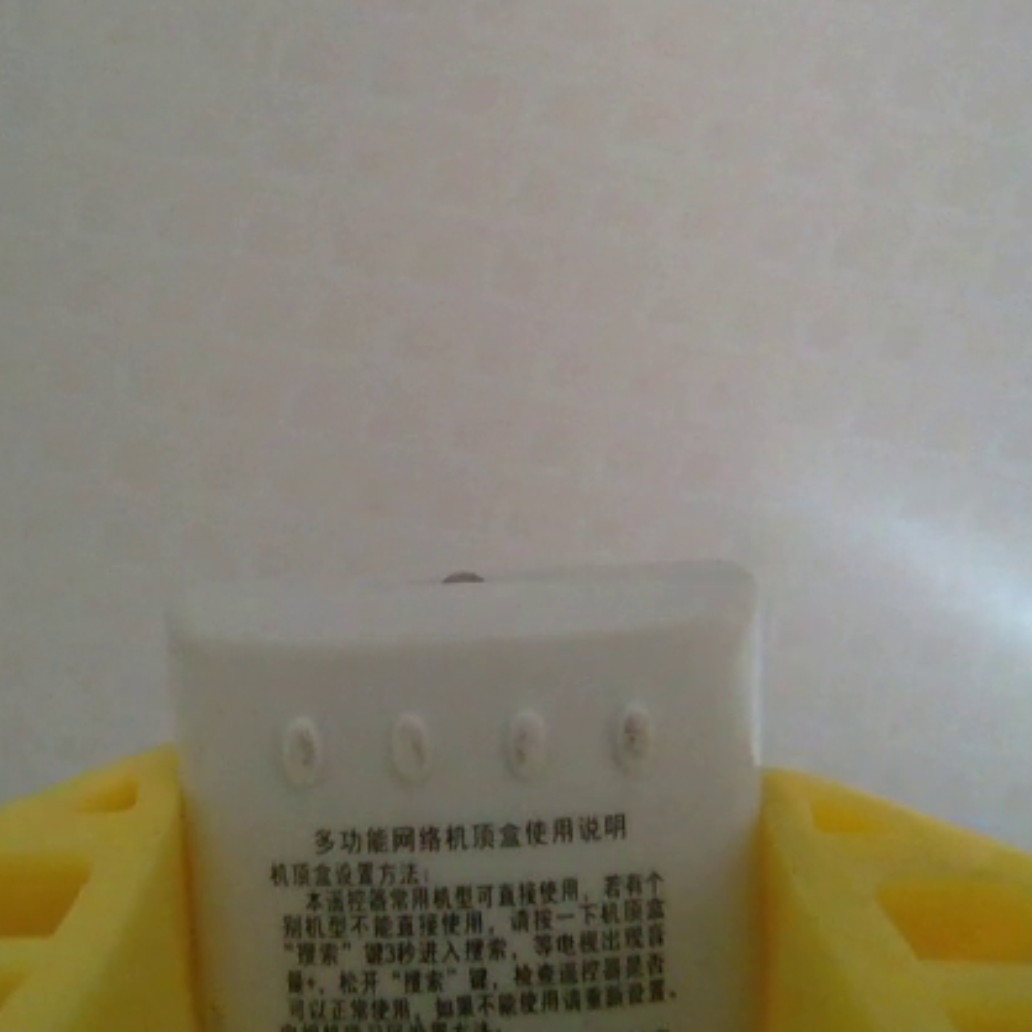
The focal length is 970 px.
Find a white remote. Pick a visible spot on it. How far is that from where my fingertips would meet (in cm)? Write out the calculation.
Where the fingertips would meet: at (482, 815), depth ≈ 9.5 cm
White remote: at (472, 801), depth ≈ 7.2 cm
Ahead = object depth - fingertip depth = 7.2 - 9.5 = -2.3 cm
Right of the fingertips ≈ -0.1 cm
Down from the fingertips ≈ -0.8 cm
Total distance = √(ahead² + right² + down²) = √((-2.3)² + (-0.1)² + (-0.8)²) = 2.4 cm
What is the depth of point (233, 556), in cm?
61.8
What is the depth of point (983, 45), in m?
0.572
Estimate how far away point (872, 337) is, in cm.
61.0
